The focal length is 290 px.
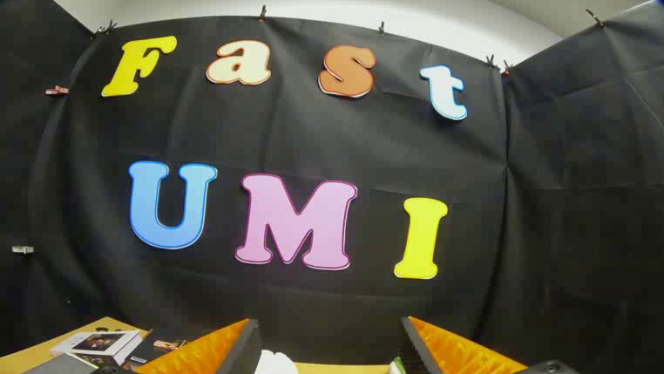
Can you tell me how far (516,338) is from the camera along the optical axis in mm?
685

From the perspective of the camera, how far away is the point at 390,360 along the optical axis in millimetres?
805

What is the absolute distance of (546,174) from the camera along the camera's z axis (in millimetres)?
758

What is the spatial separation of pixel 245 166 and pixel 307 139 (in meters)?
0.215

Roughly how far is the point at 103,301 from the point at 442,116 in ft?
4.859

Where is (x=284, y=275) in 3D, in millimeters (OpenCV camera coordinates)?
(-146, 305, 823)

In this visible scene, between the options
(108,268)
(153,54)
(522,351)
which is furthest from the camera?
(153,54)

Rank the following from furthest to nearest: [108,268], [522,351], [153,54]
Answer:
[153,54] > [108,268] > [522,351]

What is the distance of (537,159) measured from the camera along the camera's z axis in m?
0.807

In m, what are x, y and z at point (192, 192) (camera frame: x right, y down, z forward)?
(-0.443, 0.012, 0.831)

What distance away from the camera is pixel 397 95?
94.1 centimetres

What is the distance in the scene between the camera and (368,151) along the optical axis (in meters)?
0.905

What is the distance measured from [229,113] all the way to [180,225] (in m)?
0.442

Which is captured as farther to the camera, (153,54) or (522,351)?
(153,54)

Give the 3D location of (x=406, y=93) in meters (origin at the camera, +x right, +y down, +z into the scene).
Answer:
(0.261, -0.384, 0.945)

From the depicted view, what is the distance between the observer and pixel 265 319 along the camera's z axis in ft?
2.594

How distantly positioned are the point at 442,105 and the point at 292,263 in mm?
811

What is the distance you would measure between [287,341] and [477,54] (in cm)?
150.0

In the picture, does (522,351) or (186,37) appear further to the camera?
(186,37)

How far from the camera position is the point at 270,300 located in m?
0.804

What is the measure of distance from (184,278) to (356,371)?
62.0 centimetres

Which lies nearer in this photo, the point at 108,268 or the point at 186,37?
the point at 108,268

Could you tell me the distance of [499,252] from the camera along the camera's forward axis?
0.896 m
